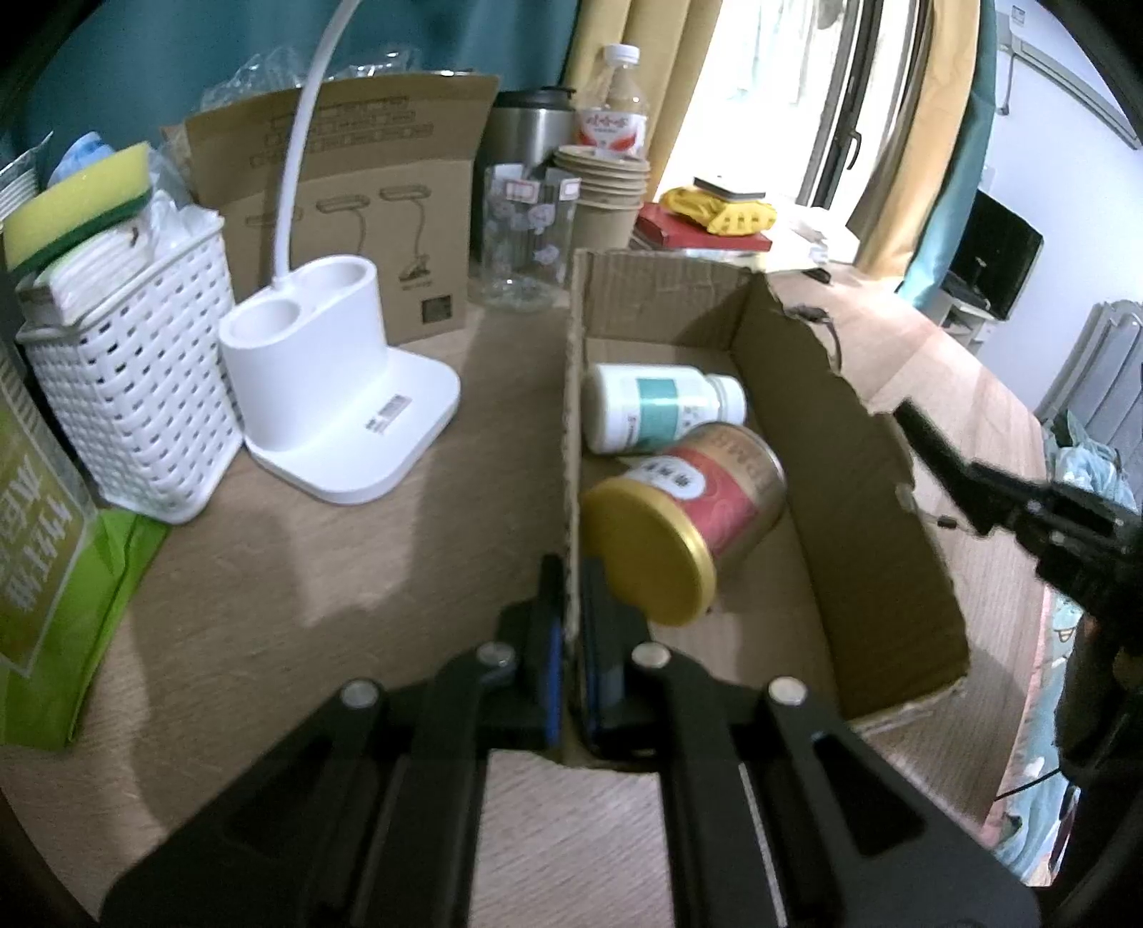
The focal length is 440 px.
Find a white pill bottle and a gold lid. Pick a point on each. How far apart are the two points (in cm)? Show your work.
White pill bottle: pixel (636, 407), depth ≈ 18.6 cm
Gold lid: pixel (656, 559), depth ≈ 12.9 cm
Difference across the image ≈ 5.3 cm
Depth difference = 18.6 − 12.9 = 5.7 cm
Distance = √(difference across the image² + depth difference²) = √(5.3² + 5.7²) = 7.8 cm
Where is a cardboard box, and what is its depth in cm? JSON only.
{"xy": [386, 168], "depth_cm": 18.0}
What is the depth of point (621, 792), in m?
0.12
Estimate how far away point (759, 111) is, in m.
0.72
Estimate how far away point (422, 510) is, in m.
0.18
